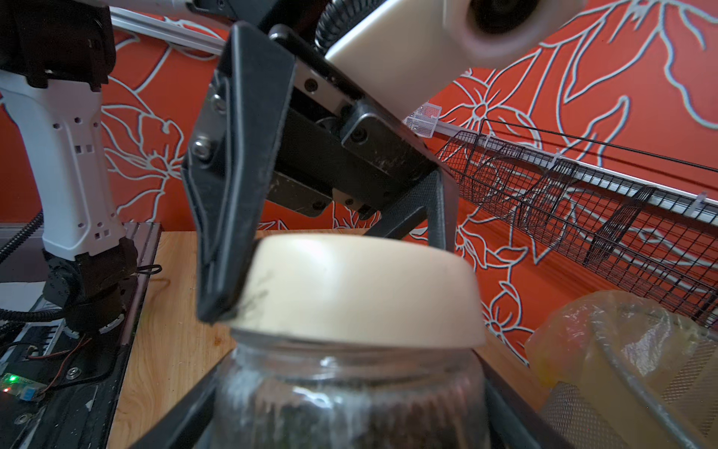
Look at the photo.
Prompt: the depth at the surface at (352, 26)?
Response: about 10.4 centimeters

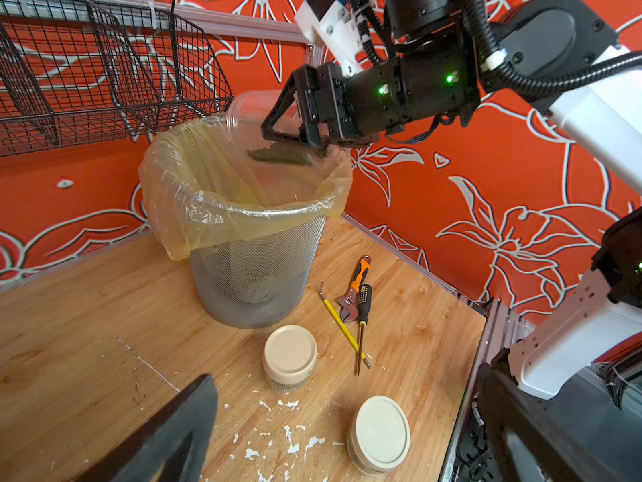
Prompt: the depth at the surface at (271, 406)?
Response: about 44.6 centimeters

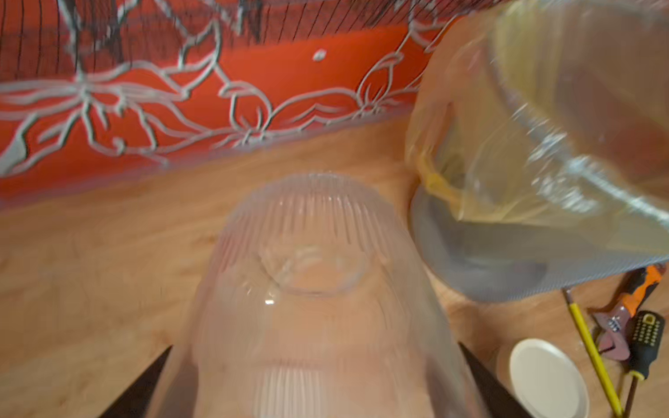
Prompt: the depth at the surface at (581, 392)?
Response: about 34.1 centimeters

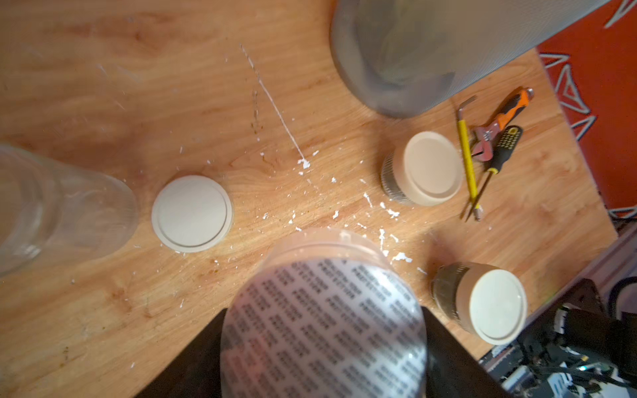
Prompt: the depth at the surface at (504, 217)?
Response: about 38.4 centimeters

